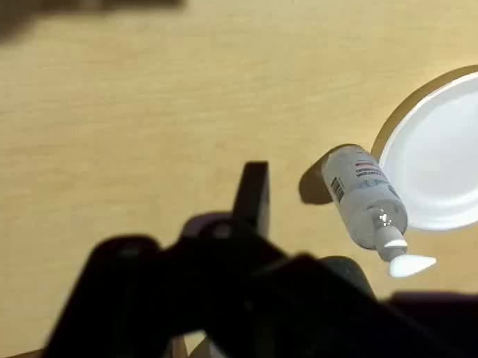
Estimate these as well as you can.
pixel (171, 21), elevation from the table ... 0.0 cm.
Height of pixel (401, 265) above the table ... 15.0 cm.
